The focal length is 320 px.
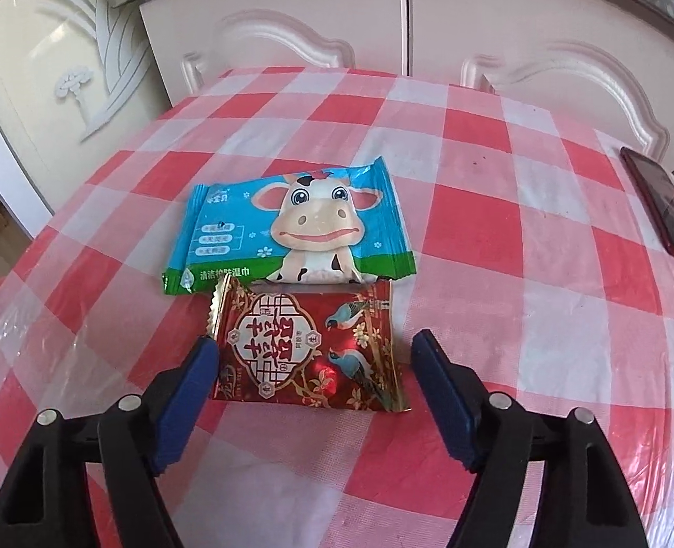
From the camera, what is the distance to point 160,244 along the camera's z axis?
175 mm

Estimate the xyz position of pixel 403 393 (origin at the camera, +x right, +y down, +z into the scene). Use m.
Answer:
(0.026, 0.047, 0.116)

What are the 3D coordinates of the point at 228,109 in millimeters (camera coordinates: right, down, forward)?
(-107, -165, 274)

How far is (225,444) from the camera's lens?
109mm

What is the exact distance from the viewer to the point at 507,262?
0.148 meters

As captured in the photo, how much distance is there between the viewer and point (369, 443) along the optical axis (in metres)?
0.108

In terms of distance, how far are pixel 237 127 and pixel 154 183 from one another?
8.8cm

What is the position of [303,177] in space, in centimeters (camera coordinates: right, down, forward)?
(-1.7, -5.1, 16.1)

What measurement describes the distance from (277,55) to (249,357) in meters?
0.377

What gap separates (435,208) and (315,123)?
129 millimetres

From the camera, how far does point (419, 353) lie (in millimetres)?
111

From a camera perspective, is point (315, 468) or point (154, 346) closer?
point (315, 468)

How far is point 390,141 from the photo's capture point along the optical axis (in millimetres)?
215

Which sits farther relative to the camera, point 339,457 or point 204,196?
point 204,196

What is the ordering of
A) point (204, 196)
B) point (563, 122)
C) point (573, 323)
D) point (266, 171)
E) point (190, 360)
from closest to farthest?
point (190, 360), point (573, 323), point (204, 196), point (266, 171), point (563, 122)

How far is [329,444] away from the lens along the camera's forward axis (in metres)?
0.108

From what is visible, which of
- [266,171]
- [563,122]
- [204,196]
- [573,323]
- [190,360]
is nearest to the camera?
[190,360]

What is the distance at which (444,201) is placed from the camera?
0.575 ft

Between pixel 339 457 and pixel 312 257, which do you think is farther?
pixel 312 257

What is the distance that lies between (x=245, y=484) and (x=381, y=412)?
0.060m

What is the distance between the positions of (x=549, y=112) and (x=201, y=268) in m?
0.345

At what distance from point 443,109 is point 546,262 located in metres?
0.171

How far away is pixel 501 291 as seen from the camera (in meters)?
0.139
